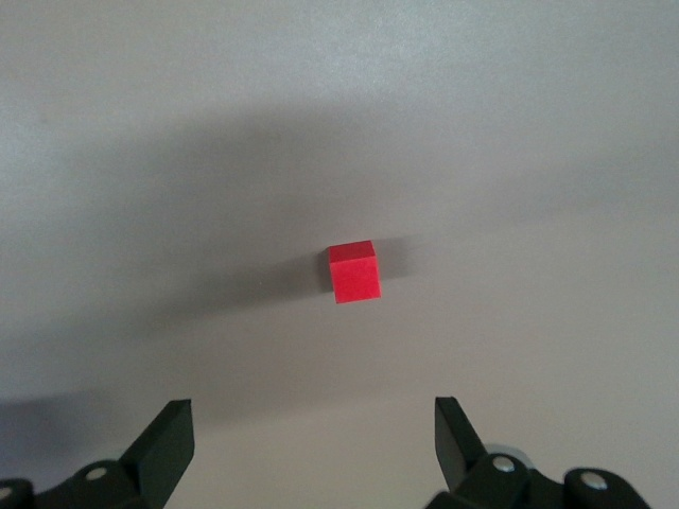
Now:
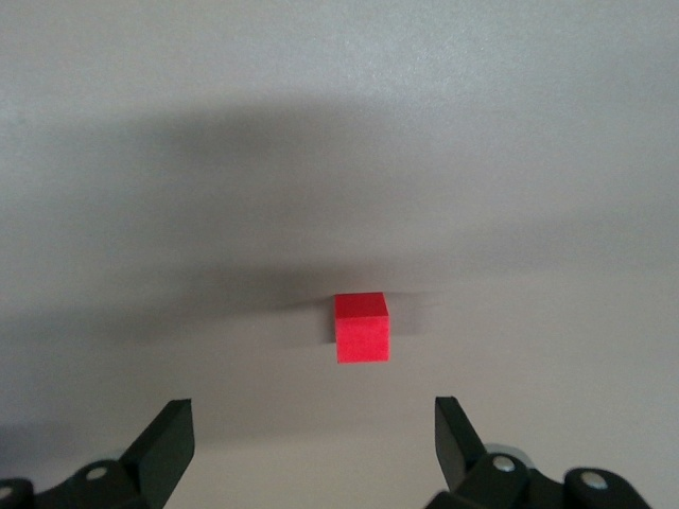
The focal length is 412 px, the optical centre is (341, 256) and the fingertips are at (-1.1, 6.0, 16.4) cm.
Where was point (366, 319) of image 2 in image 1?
[356, 261]
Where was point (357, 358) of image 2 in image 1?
[352, 298]
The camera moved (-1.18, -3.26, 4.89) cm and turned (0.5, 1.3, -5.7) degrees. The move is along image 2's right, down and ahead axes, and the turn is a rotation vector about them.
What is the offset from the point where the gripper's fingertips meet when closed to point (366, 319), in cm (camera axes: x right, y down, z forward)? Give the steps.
In image 1: (356, 261)
Lens distortion: small
Without the rotation = (356, 261) rotated by (-0.5, -1.3, 5.7) degrees = (346, 266)
Shift in y = 266 - 319 = -53 px
Pixels from centre = 266 - 256 = 10 px
Depth = (focal length * move down - pixels from centre * move ahead) / shift = (412 * (-3.26) - 10 * 4.89) / (-53) = (-1343.12 - 48.9) / (-53) = -1392.02 / (-53) = 26.3 cm
Right of the camera = (x - centre x) * depth / focal length = (366 - 341) * 26.3 / 412 = 1.6 cm
Down from the camera = (y - centre y) * depth / focal length = (319 - 256) * 26.3 / 412 = 4.0 cm
From the fingertips = (right, down, depth) - fingertips = (1.6, 4.0, 26.3) - (-1.1, 6.0, 16.4) = (2.7, -2.0, 9.9) cm
Between the fingers? no
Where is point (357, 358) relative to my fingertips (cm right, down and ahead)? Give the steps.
In image 1: (352, 298)
Lens distortion: small
Without the rotation = (352, 298) rotated by (-0.5, -1.3, 5.7) degrees = (338, 302)
Shift in y = 302 - 358 = -56 px
Pixels from centre = 302 - 256 = 46 px
Depth = (focal length * move down - pixels from centre * move ahead) / shift = (412 * (-3.26) - 46 * 4.89) / (-56) = (-1343.12 - 224.94) / (-56) = -1568.06 / (-56) = 28.0 cm
Right of the camera = (x - centre x) * depth / focal length = (357 - 341) * 28.0 / 412 = 1.1 cm
Down from the camera = (y - centre y) * depth / focal length = (358 - 256) * 28.0 / 412 = 6.9 cm
From the fingertips = (right, down, depth) - fingertips = (1.1, 6.9, 28.0) - (-1.1, 6.0, 16.4) = (2.2, 0.9, 11.6) cm
Between the fingers? no
